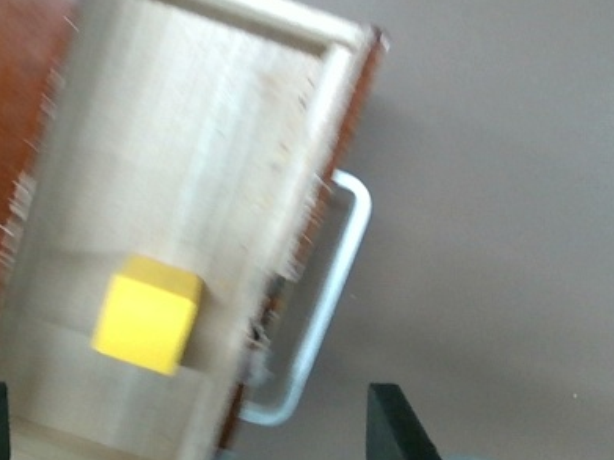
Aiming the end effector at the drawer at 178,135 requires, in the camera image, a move up.
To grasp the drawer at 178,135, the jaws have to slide left.
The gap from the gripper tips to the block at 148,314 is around 19.2 cm.
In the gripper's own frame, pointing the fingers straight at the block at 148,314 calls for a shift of 3.6 cm to the left and 3.6 cm down.
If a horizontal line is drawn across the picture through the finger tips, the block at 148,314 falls above it.
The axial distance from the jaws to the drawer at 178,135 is 22.9 cm.
